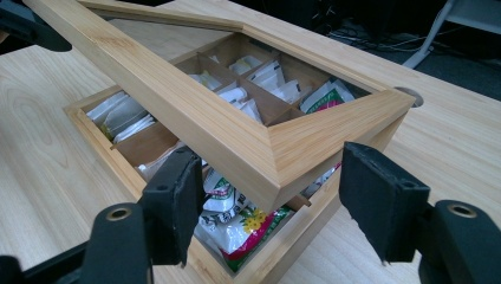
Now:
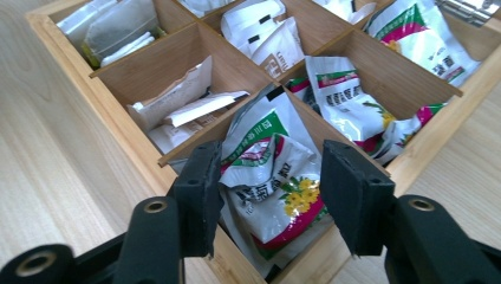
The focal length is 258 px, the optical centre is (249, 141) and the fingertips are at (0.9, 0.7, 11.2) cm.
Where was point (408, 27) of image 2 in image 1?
[331, 103]
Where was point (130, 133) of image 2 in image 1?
[139, 185]
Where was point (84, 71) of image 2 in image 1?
[106, 145]
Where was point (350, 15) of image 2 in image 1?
[289, 98]
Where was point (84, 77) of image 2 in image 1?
[106, 149]
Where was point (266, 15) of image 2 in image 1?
[233, 99]
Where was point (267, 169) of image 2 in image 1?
[230, 201]
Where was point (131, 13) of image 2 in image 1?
[136, 103]
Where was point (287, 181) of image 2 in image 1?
[244, 208]
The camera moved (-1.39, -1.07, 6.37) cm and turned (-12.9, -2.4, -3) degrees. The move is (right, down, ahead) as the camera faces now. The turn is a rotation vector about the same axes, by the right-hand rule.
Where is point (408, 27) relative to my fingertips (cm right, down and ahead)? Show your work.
Same point in image 1: (331, 103)
Lens distortion: small
With the camera's turn undone = (331, 103) rotated by (12.9, 2.4, 3) degrees = (352, 45)
Disparity in x = 352 - 408 = -56 px
Pixels from centre = 352 - 249 = 103 px
Depth = (focal length × move right - pixels from centre × move ahead) / disparity = (258 × (-1.39) - 103 × 6.37) / (-56) = (-358.62 - 656.11) / (-56) = -1014.73 / (-56) = 18.1 cm
Right of the camera = (x - centre x) × depth / focal length = (408 - 249) × 18.1 / 258 = 11.2 cm
Down from the camera = (y - centre y) × depth / focal length = (27 - 141) × 18.1 / 258 = -8.0 cm
From the fingertips = (right, down, depth) - fingertips = (11.2, -8.0, 18.1) - (0.9, 0.7, 11.2) = (10.3, -8.7, 6.9) cm
Between the fingers? no
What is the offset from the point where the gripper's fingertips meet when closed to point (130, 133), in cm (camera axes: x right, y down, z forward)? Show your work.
Same point in image 1: (139, 185)
Lens distortion: small
With the camera's turn undone = (139, 185) rotated by (12.9, 2.4, 3) degrees = (152, 121)
Disparity in x = 152 - 130 = 22 px
Pixels from centre = 152 - 249 = -97 px
Depth = (focal length × move right - pixels from centre × move ahead) / disparity = (258 × (-1.39) - (-97) × 6.37) / 22 = (-358.62 - (-617.89)) / 22 = 259.27 / 22 = 11.8 cm
Right of the camera = (x - centre x) × depth / focal length = (130 - 249) × 11.8 / 258 = -5.4 cm
Down from the camera = (y - centre y) × depth / focal length = (133 - 141) × 11.8 / 258 = -0.4 cm
From the fingertips = (right, down, depth) - fingertips = (-5.4, -0.4, 11.8) - (0.9, 0.7, 11.2) = (-6.3, -1.1, 0.6) cm
Between the fingers? no
